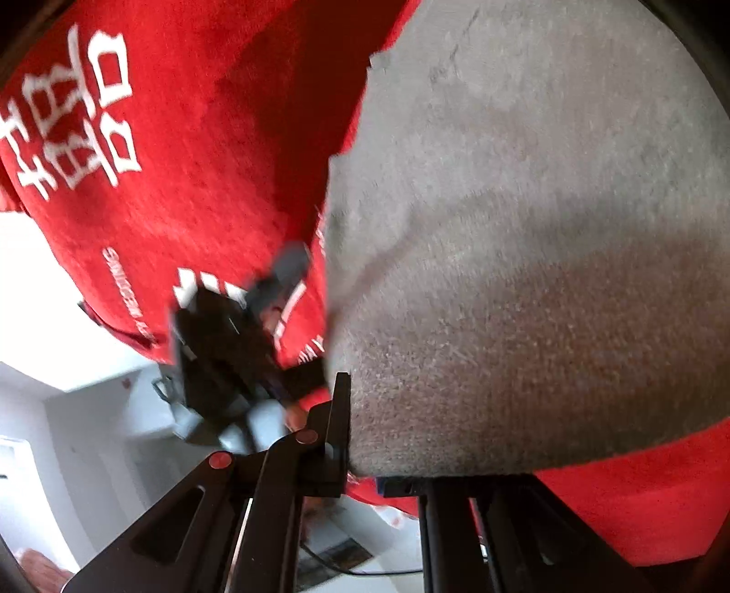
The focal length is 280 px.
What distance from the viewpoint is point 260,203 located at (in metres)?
0.31

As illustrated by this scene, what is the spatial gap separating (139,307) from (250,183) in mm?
441

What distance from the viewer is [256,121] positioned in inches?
7.93

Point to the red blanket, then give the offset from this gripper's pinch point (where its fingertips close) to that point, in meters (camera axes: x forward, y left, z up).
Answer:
(159, 183), offset (0.113, 0.231, 0.185)

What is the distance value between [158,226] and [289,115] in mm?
255

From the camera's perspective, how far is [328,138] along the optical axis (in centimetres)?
25.7

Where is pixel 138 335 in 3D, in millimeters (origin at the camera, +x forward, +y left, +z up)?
(566, 566, -63)

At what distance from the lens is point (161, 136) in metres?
0.19

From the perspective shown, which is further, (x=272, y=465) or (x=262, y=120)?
(x=262, y=120)

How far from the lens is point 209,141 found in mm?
206

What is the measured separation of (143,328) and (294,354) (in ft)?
1.32

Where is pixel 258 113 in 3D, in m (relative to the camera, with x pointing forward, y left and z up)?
(0.195, 0.089, 0.177)

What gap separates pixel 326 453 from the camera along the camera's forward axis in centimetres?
7.8

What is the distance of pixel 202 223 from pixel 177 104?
179 millimetres

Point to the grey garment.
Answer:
(524, 229)

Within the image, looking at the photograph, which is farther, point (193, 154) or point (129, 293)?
point (129, 293)

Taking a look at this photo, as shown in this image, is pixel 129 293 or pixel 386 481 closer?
pixel 386 481

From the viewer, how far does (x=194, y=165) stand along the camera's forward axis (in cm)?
22.7

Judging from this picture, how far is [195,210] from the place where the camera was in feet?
0.95
